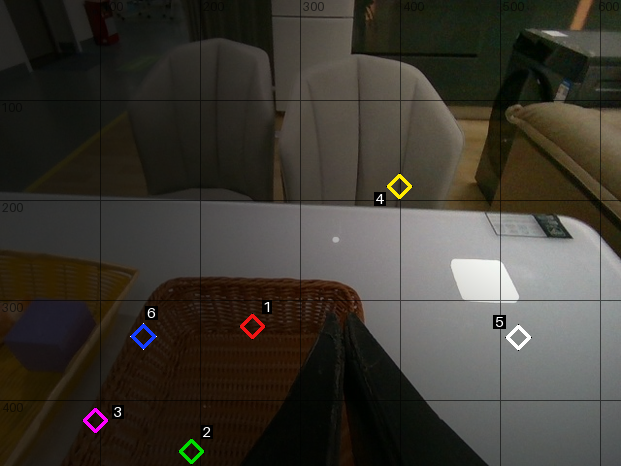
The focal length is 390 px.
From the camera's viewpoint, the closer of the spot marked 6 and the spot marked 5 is the spot marked 6.
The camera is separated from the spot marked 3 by 33.4 cm.
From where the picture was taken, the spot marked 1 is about 48.1 cm away.
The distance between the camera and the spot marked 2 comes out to 36.3 cm.
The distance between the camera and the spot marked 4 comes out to 103.2 cm.
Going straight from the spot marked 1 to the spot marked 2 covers 15.5 cm.
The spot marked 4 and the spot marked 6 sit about 78.4 cm from each other.
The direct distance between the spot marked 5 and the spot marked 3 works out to 50.0 cm.
